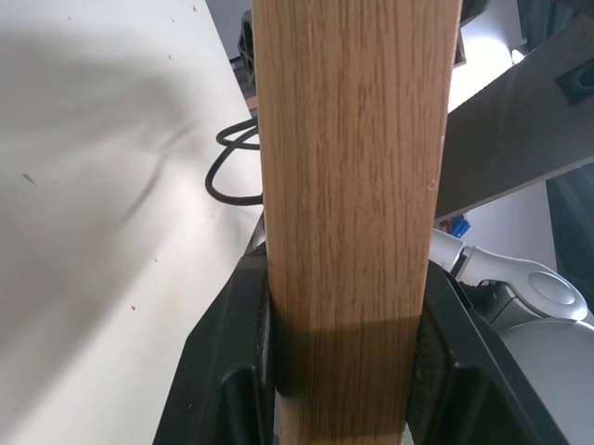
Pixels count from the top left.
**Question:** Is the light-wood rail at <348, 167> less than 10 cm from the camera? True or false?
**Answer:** true

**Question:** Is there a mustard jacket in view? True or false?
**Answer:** false

